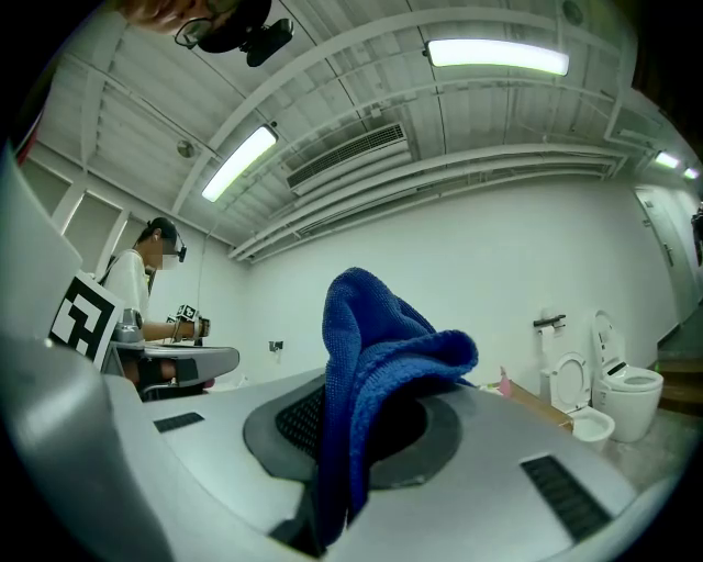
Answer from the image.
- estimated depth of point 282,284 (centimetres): 259
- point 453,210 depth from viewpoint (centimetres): 167
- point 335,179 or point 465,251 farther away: point 335,179
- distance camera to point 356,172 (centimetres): 162
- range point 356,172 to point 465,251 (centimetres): 142
